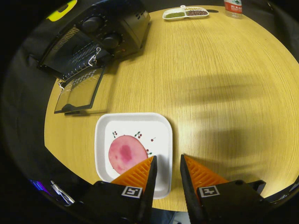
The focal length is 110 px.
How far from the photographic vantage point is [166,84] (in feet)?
0.60

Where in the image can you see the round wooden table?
(223, 87)

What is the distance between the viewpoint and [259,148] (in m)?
0.10

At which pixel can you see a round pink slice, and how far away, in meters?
(126,153), 0.183 meters

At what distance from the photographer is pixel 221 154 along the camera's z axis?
12.5cm

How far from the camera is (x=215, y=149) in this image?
0.13 meters

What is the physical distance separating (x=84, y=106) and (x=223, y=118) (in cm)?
24.0

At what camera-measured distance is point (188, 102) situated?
0.16 metres

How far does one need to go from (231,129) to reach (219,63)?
12.2 cm

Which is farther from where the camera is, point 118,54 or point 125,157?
point 118,54

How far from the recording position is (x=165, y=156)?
157 millimetres

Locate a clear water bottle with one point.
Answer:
(232, 0)

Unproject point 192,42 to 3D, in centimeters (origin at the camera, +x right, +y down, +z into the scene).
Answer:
(7.8, -16.4, 18.1)

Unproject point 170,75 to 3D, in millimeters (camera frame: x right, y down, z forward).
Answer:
(34, -72, 183)

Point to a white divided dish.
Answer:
(185,12)

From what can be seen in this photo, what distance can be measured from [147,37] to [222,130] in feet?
0.97

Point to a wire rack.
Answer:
(81,60)

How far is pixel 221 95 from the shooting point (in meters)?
0.14

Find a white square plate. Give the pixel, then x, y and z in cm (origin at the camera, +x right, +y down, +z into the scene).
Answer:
(134, 122), at (-2.6, 2.0, 19.4)

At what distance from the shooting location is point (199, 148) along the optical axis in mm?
142

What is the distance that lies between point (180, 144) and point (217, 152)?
0.06 metres

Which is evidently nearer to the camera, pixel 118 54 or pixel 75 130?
pixel 118 54

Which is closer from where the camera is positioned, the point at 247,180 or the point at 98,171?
the point at 247,180
